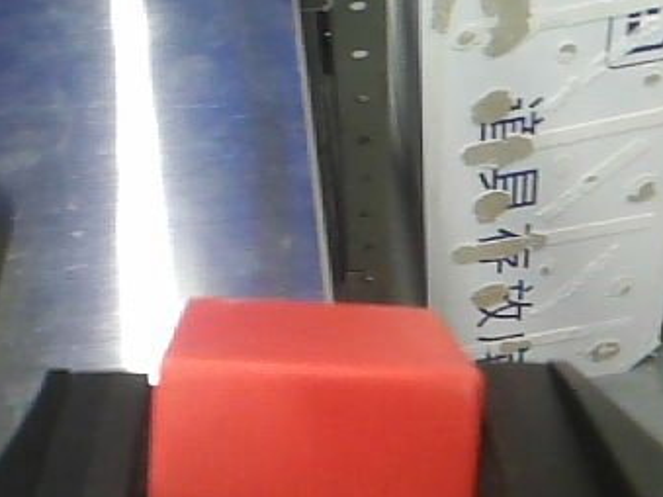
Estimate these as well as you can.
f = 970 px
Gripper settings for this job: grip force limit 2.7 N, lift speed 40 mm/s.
Measure the spot at column 638, row 290 to the spot at column 628, row 245, straight line.
Roughly 0.087 m
In the actual world, the white labelled panel at column 591, row 122 is how far from the red block at column 311, row 474?
Roughly 0.875 m
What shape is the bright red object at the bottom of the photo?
It is a box-like block with flat faces and straight edges.
Where along the depth axis is the white labelled panel at column 591, row 122, counting from the camera?
Roughly 0.922 m
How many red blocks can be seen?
There is one red block.
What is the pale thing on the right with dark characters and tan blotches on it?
It is a white panel or board with Chinese characters printed on it.
How far into the scene is the spot at column 628, row 245, counting from the camera?
Roughly 1.031 m
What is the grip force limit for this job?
2.7 N
